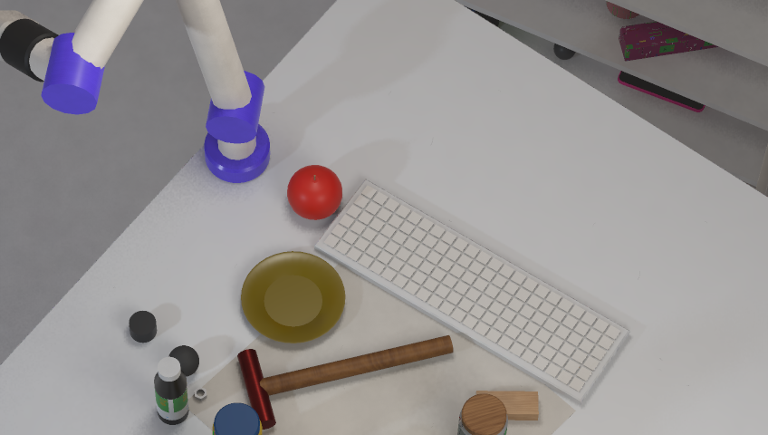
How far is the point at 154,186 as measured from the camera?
5.090m

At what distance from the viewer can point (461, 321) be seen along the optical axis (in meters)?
3.899

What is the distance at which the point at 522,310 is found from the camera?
12.817 ft

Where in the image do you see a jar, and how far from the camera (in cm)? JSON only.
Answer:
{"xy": [483, 416], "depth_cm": 372.7}

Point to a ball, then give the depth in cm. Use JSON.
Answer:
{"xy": [186, 359], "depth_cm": 383.1}

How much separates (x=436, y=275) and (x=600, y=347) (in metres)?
0.248

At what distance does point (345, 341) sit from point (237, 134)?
0.320 metres

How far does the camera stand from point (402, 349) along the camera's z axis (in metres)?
3.863

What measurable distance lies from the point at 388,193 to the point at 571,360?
0.360m

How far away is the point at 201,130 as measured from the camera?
5150mm

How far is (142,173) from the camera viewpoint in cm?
510.3

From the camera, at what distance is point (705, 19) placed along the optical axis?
4.630 metres

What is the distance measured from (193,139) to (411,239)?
4.119 feet

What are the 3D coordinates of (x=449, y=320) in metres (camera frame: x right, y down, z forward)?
(0.090, 0.141, 3.900)

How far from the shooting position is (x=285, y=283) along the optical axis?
393.4 cm

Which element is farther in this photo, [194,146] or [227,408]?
[194,146]

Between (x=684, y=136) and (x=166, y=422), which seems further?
(x=684, y=136)

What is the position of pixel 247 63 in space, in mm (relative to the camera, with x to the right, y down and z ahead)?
(-250, -282, 5224)

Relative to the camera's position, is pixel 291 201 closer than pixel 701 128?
Yes
